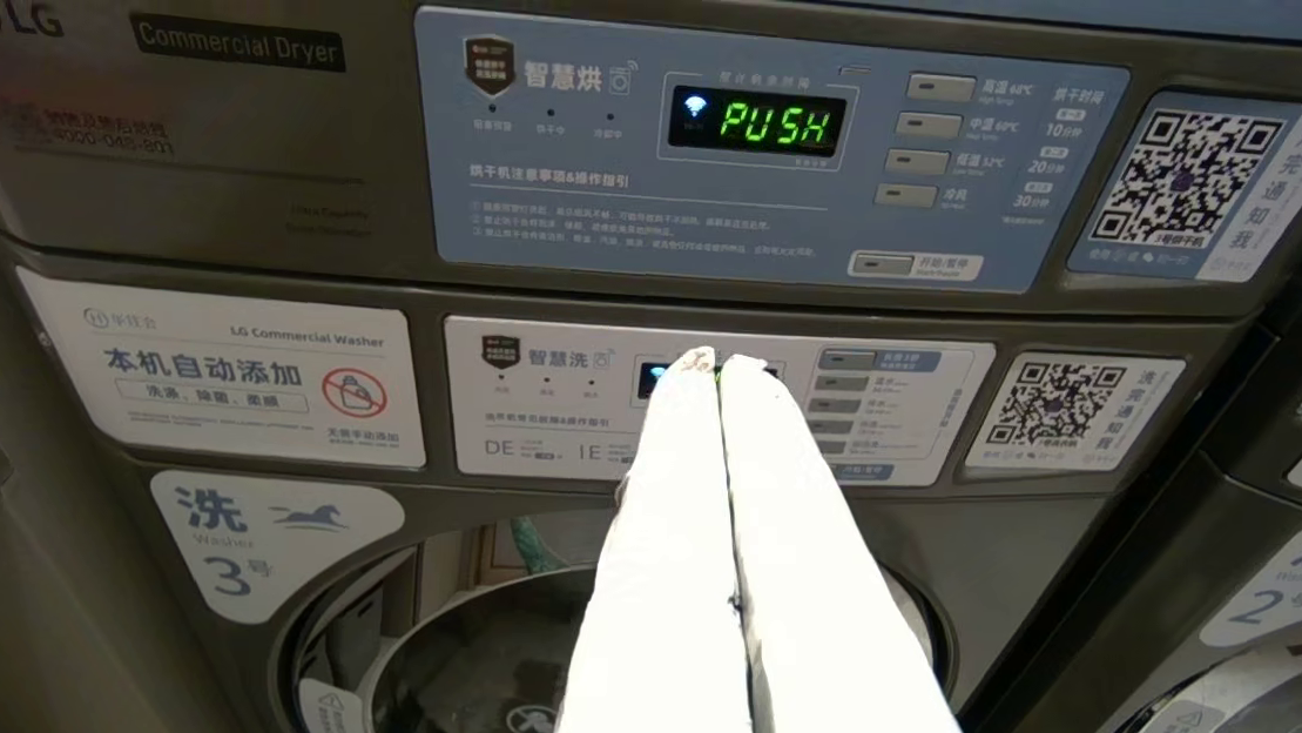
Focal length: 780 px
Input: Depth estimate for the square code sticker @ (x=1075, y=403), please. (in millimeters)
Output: ~442 mm.
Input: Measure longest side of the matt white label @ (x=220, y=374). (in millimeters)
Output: ~187 mm.
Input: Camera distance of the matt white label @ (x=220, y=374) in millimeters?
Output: ~399 mm.
